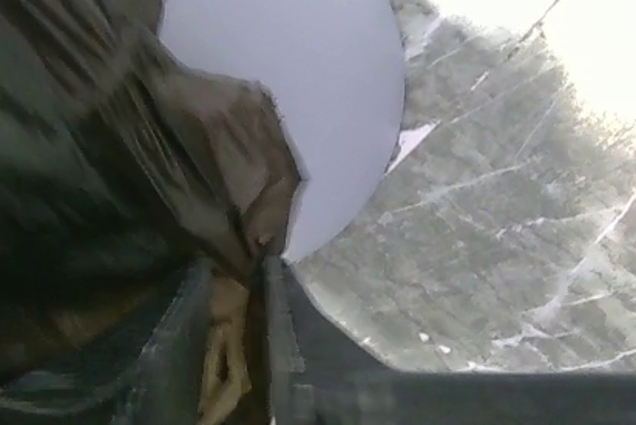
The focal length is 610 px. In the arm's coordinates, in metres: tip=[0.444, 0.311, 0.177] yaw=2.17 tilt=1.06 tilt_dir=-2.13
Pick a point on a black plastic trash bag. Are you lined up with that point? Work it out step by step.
Black plastic trash bag: at (101, 175)
Spot straight below the gripper: (236, 269)
Offset right in the image ≈ -0.009 m
Offset up in the image ≈ 0.021 m
Image right, in the arm's axes = (cos(yaw), sin(yaw)) = (cos(2.17), sin(2.17)) = (-0.564, 0.826)
Image up, in the arm's axes = (-sin(yaw), cos(yaw)) = (-0.826, -0.564)
Move = offset right · image right + offset up · image up = -0.009 · (-0.564, 0.826) + 0.021 · (-0.826, -0.564) = (-0.012, -0.019) m
Goal = tip + move = (0.444, 0.311) + (-0.012, -0.019) = (0.432, 0.292) m
Distance to move = √((-0.012)² + (-0.019)²) = 0.022 m
Lined up (within 0.02 m)? 0.022 ≥ 0.02, so no
